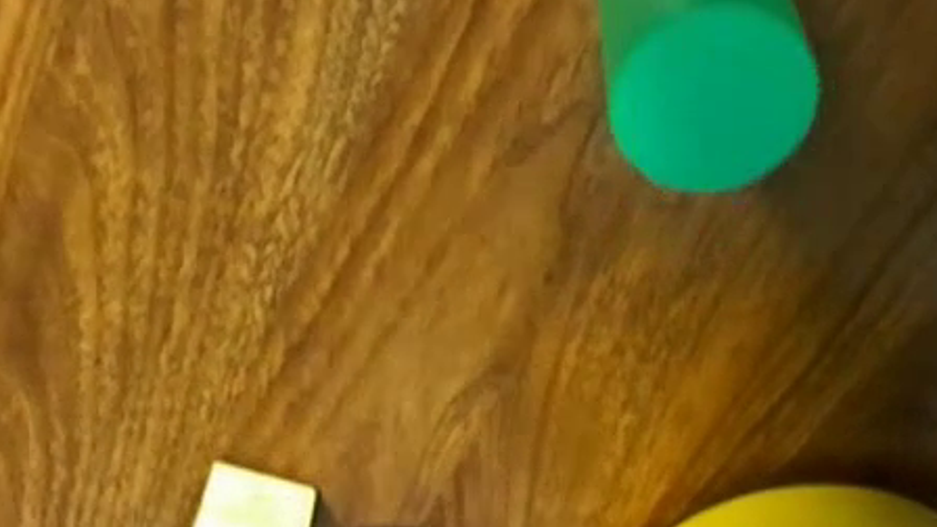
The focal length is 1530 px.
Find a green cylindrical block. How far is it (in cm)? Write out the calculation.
Location: (712, 70)
Edge pixels: (602, 38), (798, 17)
Apparent span = √((798 - 602)² + (38 - 17)²) = 197 px
Physical span ≈ 2.7 cm
Depth = focal length · physical span / apparent span = 1530 · 2.7 / 197 = 21.0 cm
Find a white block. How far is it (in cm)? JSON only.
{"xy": [256, 509], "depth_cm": 43.3}
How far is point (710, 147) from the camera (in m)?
0.211
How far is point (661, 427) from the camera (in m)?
0.437
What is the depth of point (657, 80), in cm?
20.3
